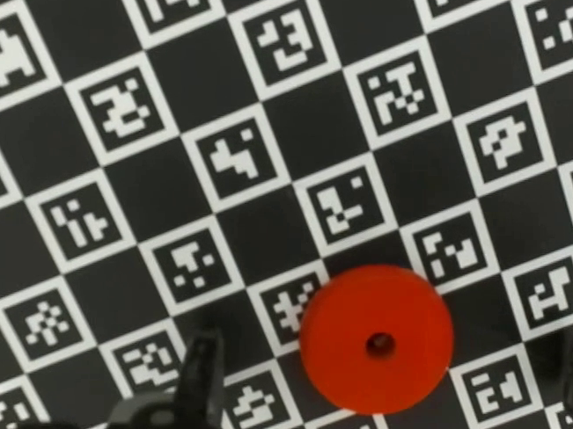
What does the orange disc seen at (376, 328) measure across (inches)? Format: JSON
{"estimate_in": 1.4}
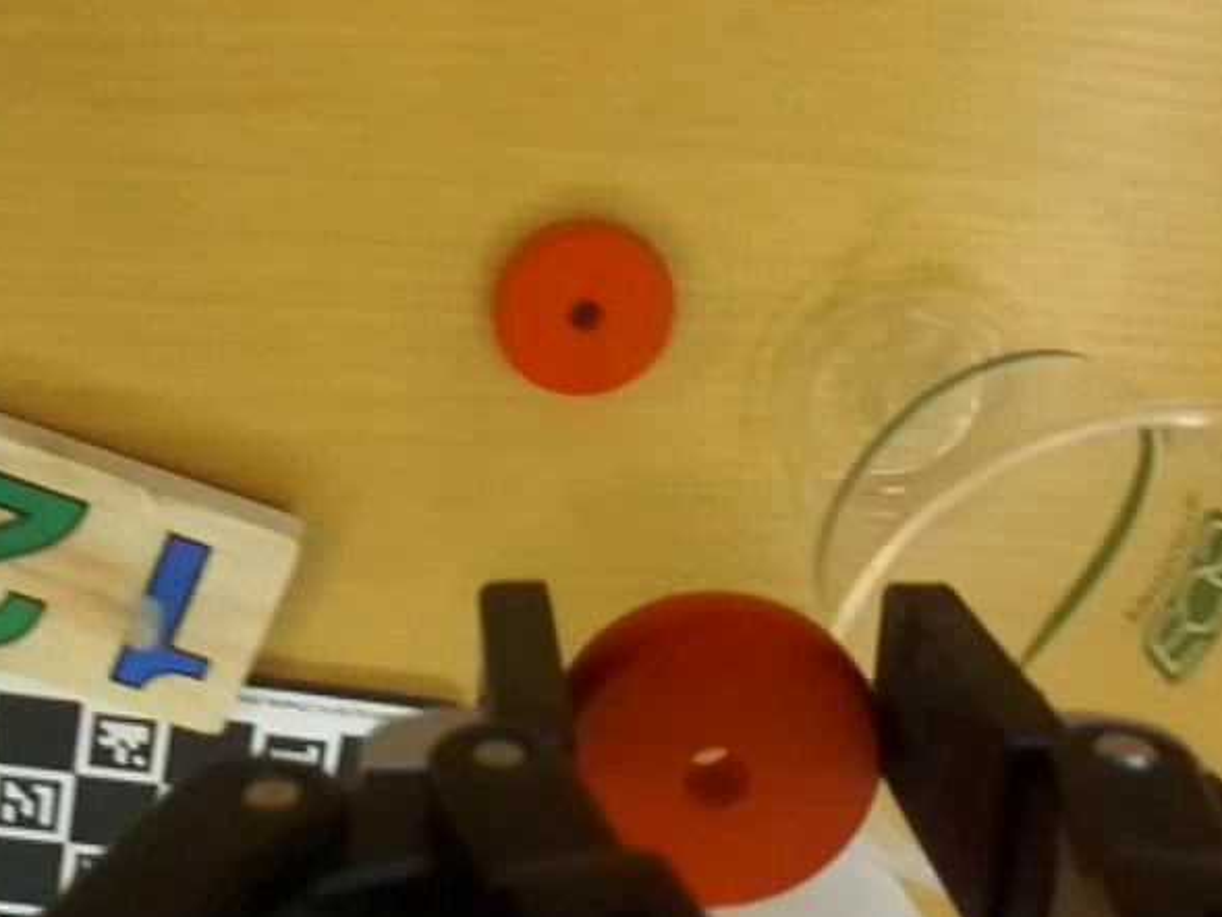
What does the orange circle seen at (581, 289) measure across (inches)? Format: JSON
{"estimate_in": 1.4}
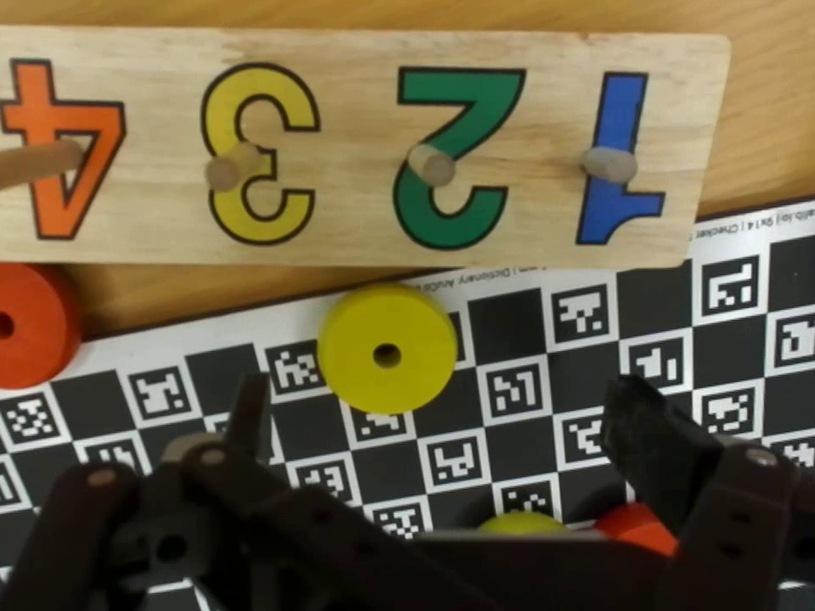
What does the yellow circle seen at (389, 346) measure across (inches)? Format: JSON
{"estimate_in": 1.4}
